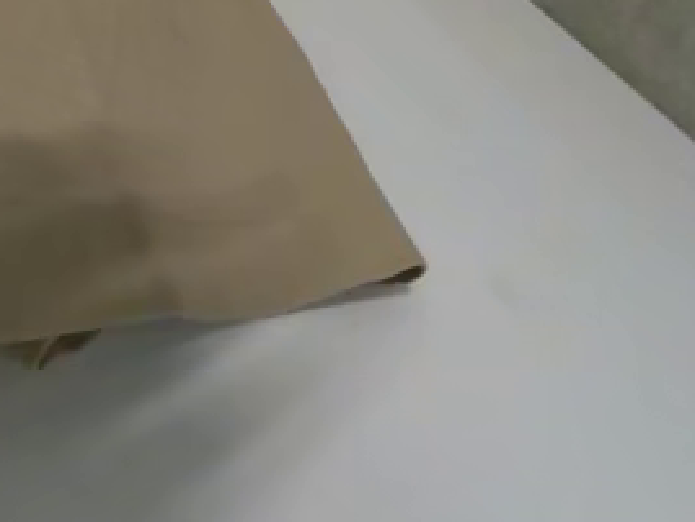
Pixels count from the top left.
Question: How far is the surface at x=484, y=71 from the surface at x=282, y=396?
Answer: About 32 centimeters apart.

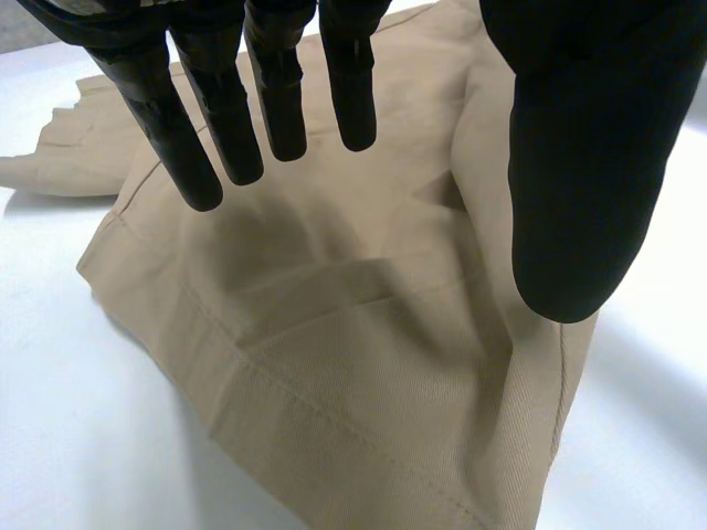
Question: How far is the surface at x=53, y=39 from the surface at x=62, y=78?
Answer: About 17 centimeters apart.

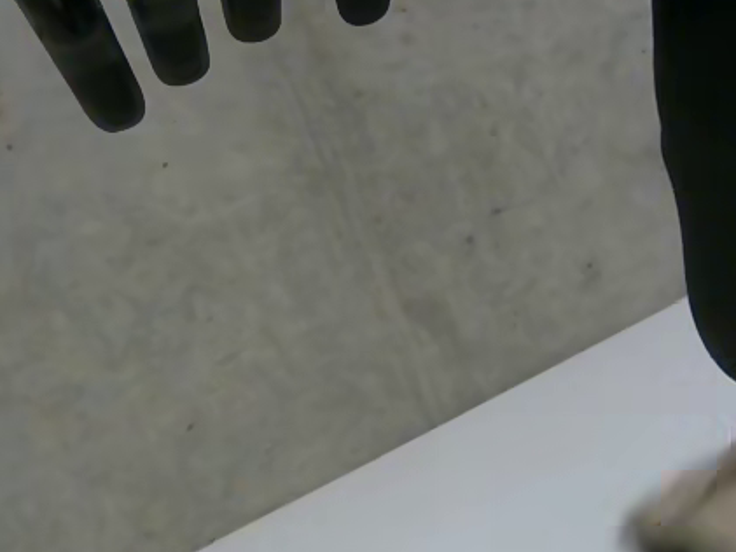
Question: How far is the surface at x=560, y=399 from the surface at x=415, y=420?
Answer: About 14 centimeters apart.

